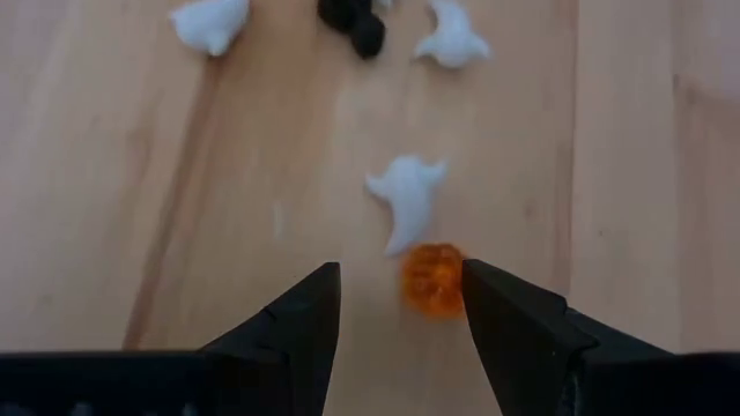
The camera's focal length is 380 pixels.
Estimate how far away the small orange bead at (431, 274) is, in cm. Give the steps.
Actual size: about 2.3 cm
Endpoints: (431, 244), (431, 316)
Size in pixels = 316 - 244 = 72 px
Distance from the camera = focal length * actual size / size in pixels = 380 * 2.3 / 72 = 12.1 cm
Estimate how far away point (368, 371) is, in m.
0.116
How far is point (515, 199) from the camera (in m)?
0.135
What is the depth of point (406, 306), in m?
0.122
